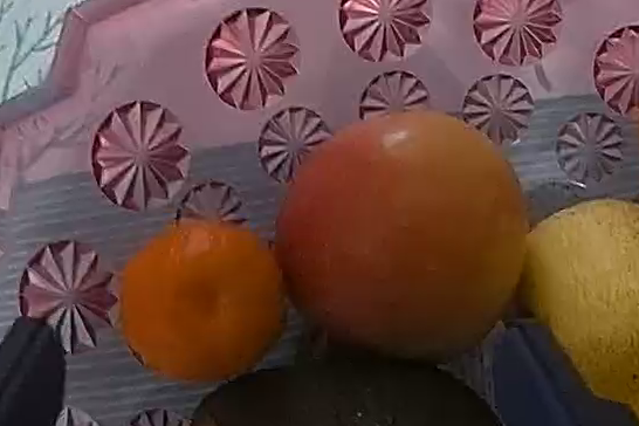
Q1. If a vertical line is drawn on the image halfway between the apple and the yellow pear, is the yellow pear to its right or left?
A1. right

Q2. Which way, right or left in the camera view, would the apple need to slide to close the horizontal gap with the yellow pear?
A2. right

